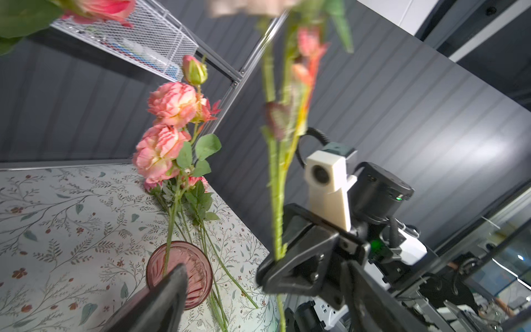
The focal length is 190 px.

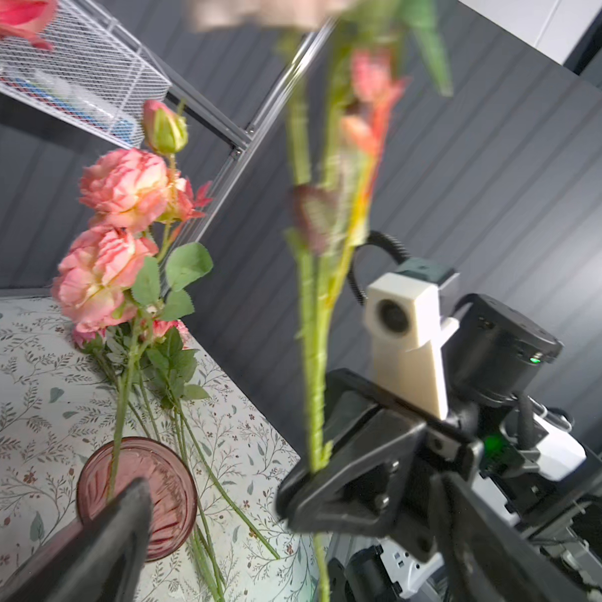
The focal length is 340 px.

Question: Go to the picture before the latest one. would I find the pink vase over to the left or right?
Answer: left

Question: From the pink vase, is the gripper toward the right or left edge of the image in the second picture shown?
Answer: right

